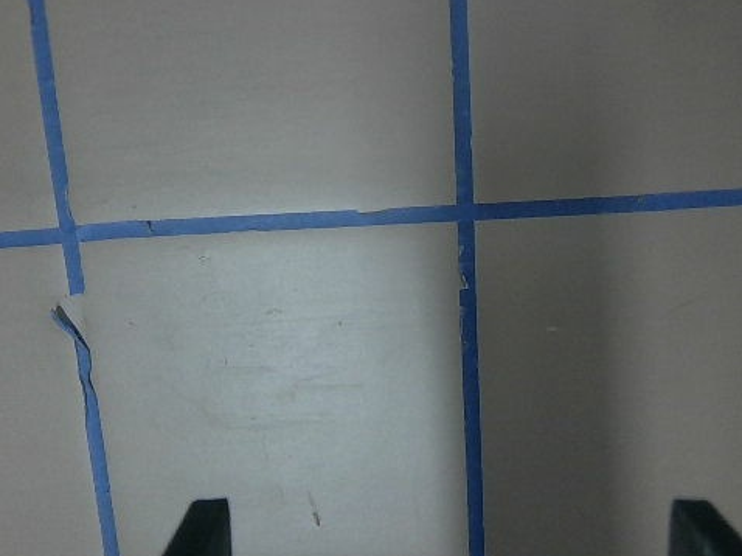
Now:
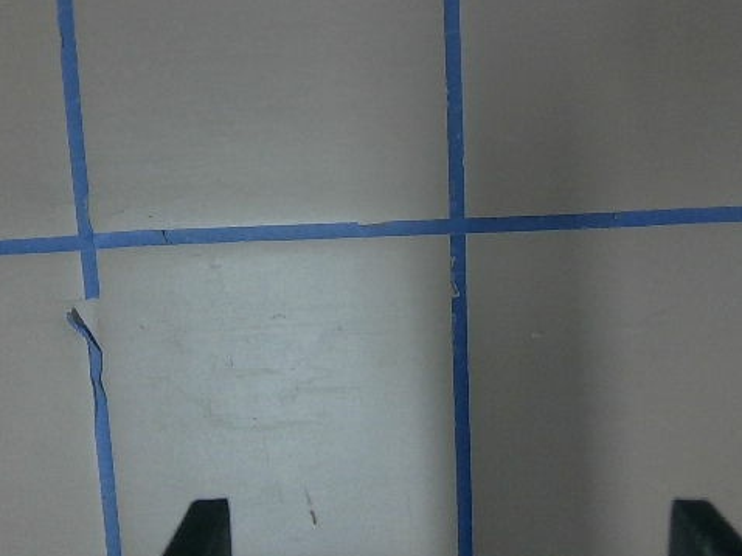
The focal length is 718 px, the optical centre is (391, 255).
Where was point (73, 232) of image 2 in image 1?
[54, 224]
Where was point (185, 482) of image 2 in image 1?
[182, 482]
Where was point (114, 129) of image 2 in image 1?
[92, 113]
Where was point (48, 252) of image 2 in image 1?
[29, 246]
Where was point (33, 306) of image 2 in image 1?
[16, 303]
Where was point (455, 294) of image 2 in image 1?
[464, 285]
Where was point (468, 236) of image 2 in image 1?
[477, 224]
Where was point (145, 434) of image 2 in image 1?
[138, 434]
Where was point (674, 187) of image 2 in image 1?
[704, 166]
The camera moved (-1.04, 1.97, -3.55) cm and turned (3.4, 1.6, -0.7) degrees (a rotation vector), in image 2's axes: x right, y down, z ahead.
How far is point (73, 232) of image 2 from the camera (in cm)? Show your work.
In image 1: (54, 224)
Lens distortion: small
Without the rotation = (54, 224) rotated by (-3.4, -1.6, 0.7) degrees = (30, 262)
Shift in x = 30 − 73 = -43 px
Pixels from centre = 30 − 391 = -361 px
Depth = (focal length × move right − pixels from centre × move ahead) / shift = (718 × (-1.04) − (-361) × (-3.55)) / (-43) = (-746.72 − 1281.55) / (-43) = -2028.27 / (-43) = 47.2 cm
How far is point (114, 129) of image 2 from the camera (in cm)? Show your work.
In image 1: (92, 113)
Lens distortion: small
Without the rotation = (92, 113) rotated by (-3.4, -1.6, 0.7) degrees = (73, 152)
Shift in x = 73 − 114 = -41 px
Pixels from centre = 73 − 391 = -318 px
Depth = (focal length × move right − pixels from centre × move ahead) / shift = (718 × (-1.04) − (-318) × (-3.55)) / (-41) = (-746.72 − 1128.9) / (-41) = -1875.62 / (-41) = 45.7 cm
